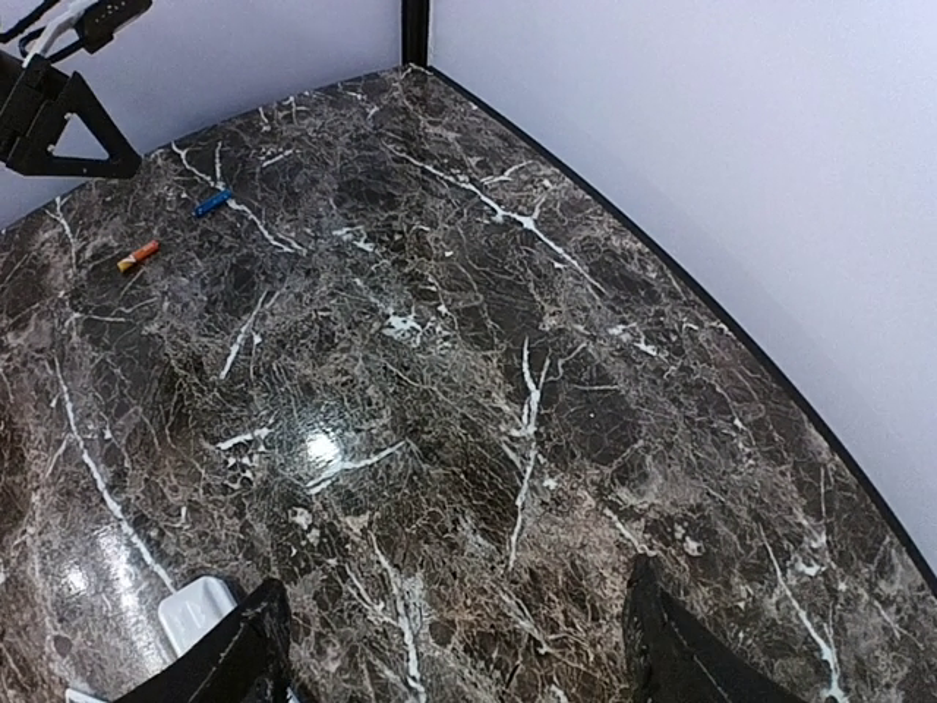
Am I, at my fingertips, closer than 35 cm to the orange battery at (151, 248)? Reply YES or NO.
NO
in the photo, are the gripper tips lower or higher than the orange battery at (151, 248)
lower
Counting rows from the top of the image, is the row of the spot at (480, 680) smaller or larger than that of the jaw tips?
larger
